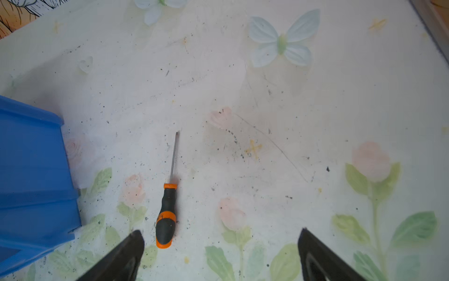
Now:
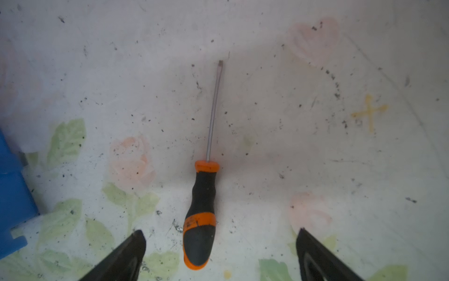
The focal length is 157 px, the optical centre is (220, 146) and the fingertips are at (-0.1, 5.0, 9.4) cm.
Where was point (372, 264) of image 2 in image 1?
[276, 245]
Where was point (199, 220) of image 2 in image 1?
[163, 215]
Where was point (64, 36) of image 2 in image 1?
[107, 129]
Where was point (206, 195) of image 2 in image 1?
[167, 201]
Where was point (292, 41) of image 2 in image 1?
[210, 119]
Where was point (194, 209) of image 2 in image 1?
[161, 210]
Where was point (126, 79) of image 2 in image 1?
[134, 145]
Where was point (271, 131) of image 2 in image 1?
[205, 164]
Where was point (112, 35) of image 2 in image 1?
[129, 125]
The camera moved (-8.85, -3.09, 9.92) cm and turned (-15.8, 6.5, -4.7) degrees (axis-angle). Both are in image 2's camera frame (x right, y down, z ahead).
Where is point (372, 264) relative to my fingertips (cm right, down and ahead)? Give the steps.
Same point in image 1: (276, 245)
Lens distortion: small
With the camera's turn undone = (276, 245) rotated by (15.8, -6.5, 4.7) degrees = (246, 193)
Parallax in x = 246 - 372 = -126 px
Pixels from centre = 246 - 220 = 26 px
Depth = (focal length * move right - pixels from centre * move ahead) / parallax = (157 * (-8.85) - 26 * 9.92) / (-126) = (-1389.45 - 257.92) / (-126) = -1647.37 / (-126) = 13.1 cm
Right of the camera ~ 12.8 cm
Down from the camera ~ 9.2 cm
From the fingertips = (right, down, depth) - fingertips = (12.8, 9.2, 13.1) - (-0.1, 5.0, 9.4) = (12.9, 4.2, 3.7) cm
Between the fingers? no
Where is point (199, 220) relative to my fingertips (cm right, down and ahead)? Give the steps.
Same point in image 1: (163, 215)
Lens distortion: small
With the camera's turn undone = (163, 215) rotated by (15.8, -6.5, 4.7) degrees = (143, 165)
Parallax in x = 143 - 199 = -56 px
Pixels from centre = 143 - 220 = -77 px
Depth = (focal length * move right - pixels from centre * move ahead) / parallax = (157 * (-8.85) - (-77) * 9.92) / (-56) = (-1389.45 - (-763.84)) / (-56) = -625.61 / (-56) = 11.2 cm
Right of the camera ~ -1.5 cm
Down from the camera ~ 4.9 cm
From the fingertips = (right, down, depth) - fingertips = (-1.5, 4.9, 11.2) - (-0.1, 5.0, 9.4) = (-1.4, -0.1, 1.8) cm
Between the fingers? no
